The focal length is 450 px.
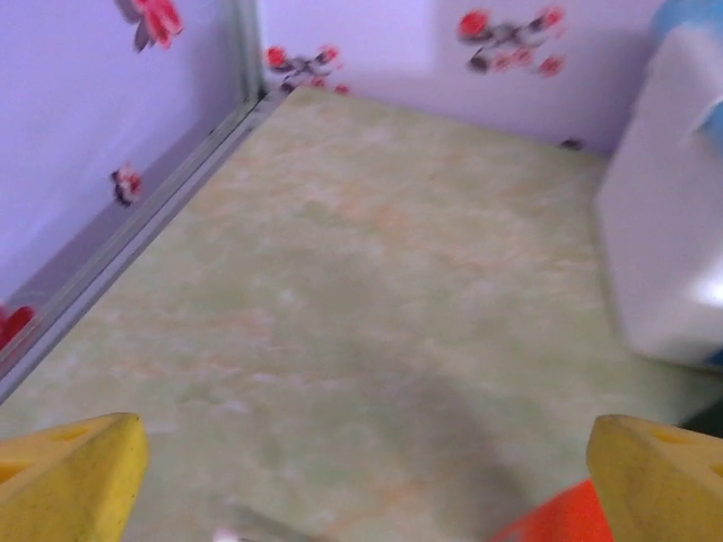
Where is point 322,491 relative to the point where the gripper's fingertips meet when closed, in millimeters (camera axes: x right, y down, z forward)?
(-24, 100, 165)

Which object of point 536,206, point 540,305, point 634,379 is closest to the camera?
point 634,379

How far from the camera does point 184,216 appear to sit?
399 millimetres

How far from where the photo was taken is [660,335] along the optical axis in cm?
30.5

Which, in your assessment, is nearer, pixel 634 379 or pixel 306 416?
pixel 306 416

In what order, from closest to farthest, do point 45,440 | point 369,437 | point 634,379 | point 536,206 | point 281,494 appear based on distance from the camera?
point 45,440, point 281,494, point 369,437, point 634,379, point 536,206

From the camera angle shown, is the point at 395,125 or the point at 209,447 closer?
the point at 209,447

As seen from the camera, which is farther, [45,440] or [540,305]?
[540,305]

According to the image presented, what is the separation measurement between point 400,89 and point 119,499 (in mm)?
530

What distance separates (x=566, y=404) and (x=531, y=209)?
0.202 metres

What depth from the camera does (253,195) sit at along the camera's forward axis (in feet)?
1.387

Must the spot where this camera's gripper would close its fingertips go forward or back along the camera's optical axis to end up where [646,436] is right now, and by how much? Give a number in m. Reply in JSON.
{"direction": "back", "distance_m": 0.017}

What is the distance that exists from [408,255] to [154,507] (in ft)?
0.837

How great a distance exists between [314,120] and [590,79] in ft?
0.983

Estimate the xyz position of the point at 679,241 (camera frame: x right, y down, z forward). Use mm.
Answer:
(200, -19, 276)

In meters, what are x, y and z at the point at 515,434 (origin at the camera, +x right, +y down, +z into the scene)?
(0.101, 0.107, 0.289)

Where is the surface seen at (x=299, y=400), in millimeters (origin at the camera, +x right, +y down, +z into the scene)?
(-41, 86, 295)

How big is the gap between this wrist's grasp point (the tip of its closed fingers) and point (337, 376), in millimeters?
218

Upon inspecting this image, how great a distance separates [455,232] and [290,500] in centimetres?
26.0

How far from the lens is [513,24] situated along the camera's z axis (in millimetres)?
449

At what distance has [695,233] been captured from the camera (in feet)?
0.858

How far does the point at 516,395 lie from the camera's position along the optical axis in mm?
307

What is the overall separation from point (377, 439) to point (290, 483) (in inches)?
2.32

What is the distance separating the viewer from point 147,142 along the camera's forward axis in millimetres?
449

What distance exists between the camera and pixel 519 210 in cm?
43.2

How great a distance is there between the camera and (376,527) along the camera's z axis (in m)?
0.250

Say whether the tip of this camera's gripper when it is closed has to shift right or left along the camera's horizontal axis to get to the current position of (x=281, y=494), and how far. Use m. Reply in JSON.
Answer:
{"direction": "left", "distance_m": 0.048}
